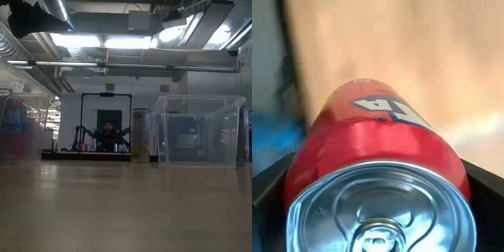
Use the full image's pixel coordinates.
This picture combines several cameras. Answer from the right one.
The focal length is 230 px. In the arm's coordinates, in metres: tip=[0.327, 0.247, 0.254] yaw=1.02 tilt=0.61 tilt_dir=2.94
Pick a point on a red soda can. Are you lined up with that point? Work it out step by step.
Red soda can: pixel (378, 150)
Going straight down, the gripper lands at: (375, 164)
Offset right in the image ~ 0.006 m
Offset up in the image ~ 0.003 m
Image right, in the arm's axes = (cos(yaw), sin(yaw)) = (cos(1.02), sin(1.02)) = (0.523, 0.852)
Image up, in the arm's axes = (-sin(yaw), cos(yaw)) = (-0.852, 0.523)
Move = offset right * image right + offset up * image up = 0.006 * (0.523, 0.852) + 0.003 * (-0.852, 0.523) = (0.001, 0.007) m
Target = tip + move = (0.327, 0.247) + (0.001, 0.007) = (0.328, 0.254) m
Length of the move = sqrt(0.001**2 + 0.007**2) = 0.007 m
Lined up (within 0.02 m)? 0.007 < 0.02, so yes
